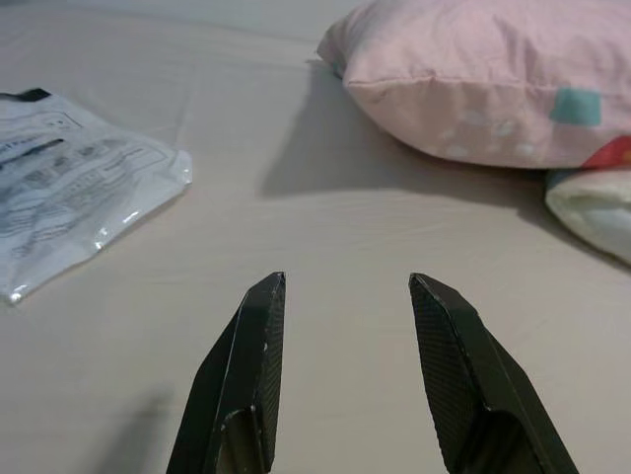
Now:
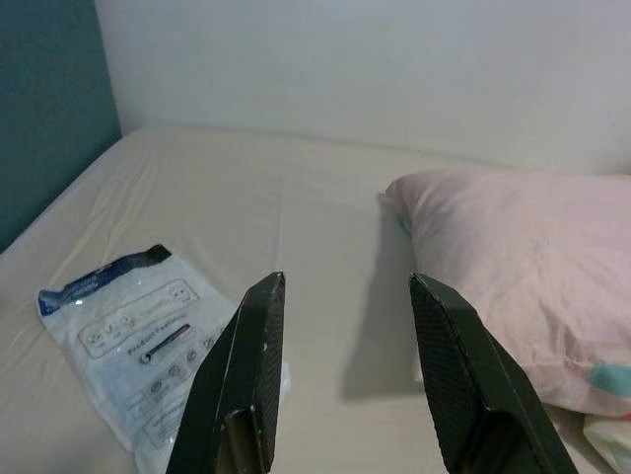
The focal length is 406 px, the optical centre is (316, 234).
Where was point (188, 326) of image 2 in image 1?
[62, 140]
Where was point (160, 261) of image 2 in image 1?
[35, 100]
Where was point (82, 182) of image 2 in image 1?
out of view
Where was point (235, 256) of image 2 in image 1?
[134, 97]
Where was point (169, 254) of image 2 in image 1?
[47, 95]
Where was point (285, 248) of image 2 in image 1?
[198, 92]
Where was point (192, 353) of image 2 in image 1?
[62, 158]
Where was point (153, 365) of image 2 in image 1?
[5, 175]
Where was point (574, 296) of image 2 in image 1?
[531, 16]
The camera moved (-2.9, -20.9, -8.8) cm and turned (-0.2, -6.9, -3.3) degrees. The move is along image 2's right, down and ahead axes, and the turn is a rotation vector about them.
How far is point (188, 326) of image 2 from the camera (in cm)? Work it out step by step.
Match in image 1: (62, 140)
Lens distortion: small
Without the rotation = (62, 140) rotated by (0.2, 6.9, 3.3) degrees = (131, 132)
Parallax in y = 132 - 326 = -194 px
Pixels from centre = 132 - 234 = -102 px
Depth = (focal length · move down - pixels from centre · move ahead) / parallax = (406 · (-20.9) - (-102) · (-8.8)) / (-194) = (-8485.4 - 897.6) / (-194) = -9383 / (-194) = 48.4 cm
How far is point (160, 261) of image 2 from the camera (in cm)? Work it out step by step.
Match in image 1: (35, 100)
Lens distortion: small
Without the rotation = (35, 100) rotated by (0.2, 6.9, 3.3) degrees = (109, 94)
Parallax in y = 94 - 261 = -167 px
Pixels from centre = 94 - 234 = -140 px
Depth = (focal length · move down - pixels from centre · move ahead) / parallax = (406 · (-20.9) - (-140) · (-8.8)) / (-167) = (-8485.4 - 1232) / (-167) = -9717.4 / (-167) = 58.2 cm
